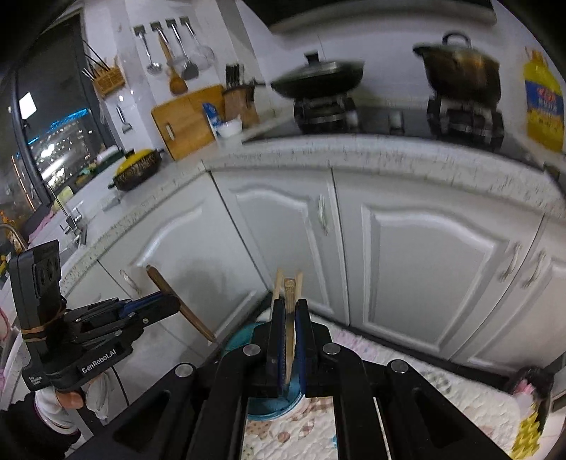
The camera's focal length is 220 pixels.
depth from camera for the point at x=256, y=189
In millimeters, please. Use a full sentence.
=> The z-distance from the camera to the point at x=256, y=189 is 600mm.
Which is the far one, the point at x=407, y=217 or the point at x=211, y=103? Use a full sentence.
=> Measured from the camera, the farther of the point at x=407, y=217 and the point at x=211, y=103 is the point at x=211, y=103.
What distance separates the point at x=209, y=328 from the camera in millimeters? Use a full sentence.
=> Seen from the camera, the point at x=209, y=328 lies at a depth of 855mm.
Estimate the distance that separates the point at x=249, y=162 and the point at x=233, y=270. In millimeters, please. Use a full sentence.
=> Taking depth into account, the point at x=249, y=162 and the point at x=233, y=270 are 506mm apart.
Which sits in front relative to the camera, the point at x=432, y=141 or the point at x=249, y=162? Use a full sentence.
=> Of the two, the point at x=432, y=141 and the point at x=249, y=162, the one nearest the camera is the point at x=432, y=141.
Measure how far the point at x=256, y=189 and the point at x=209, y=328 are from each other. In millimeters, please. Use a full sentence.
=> The distance of the point at x=256, y=189 from the point at x=209, y=328 is about 618mm.
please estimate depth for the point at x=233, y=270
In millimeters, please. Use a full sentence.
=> The point at x=233, y=270 has a depth from the camera of 893mm.
